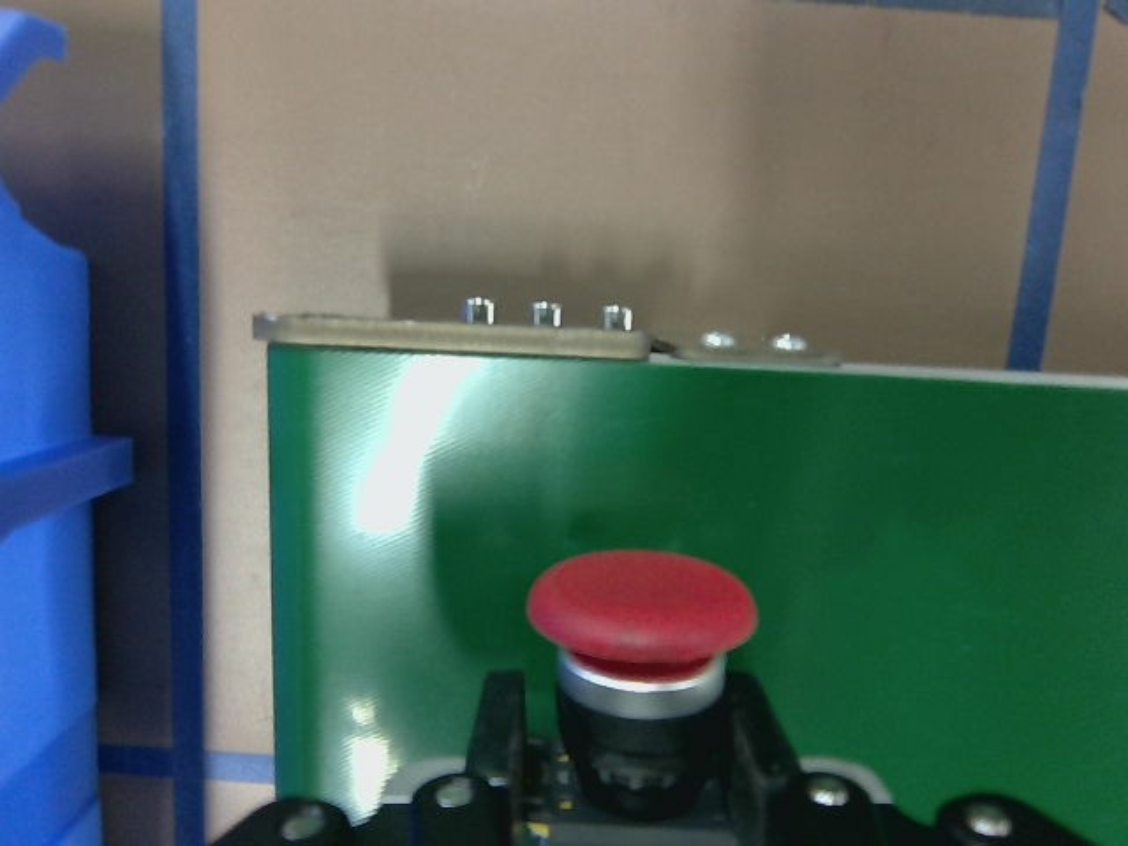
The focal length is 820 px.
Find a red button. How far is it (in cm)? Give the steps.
Position in the image: (624, 607)
Edge pixels: (529, 602), (756, 615)
Span in pixels = √((756 − 529)² + (615 − 602)²) = 227 px
Physical span ≈ 4.0 cm
Distance = focal length × physical span / span in pixels = 820 × 4.0 / 227 = 14.4 cm
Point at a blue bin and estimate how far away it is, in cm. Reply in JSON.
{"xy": [57, 466], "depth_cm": 20.4}
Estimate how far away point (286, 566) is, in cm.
17.7
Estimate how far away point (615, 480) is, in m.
0.172
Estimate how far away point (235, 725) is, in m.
0.257
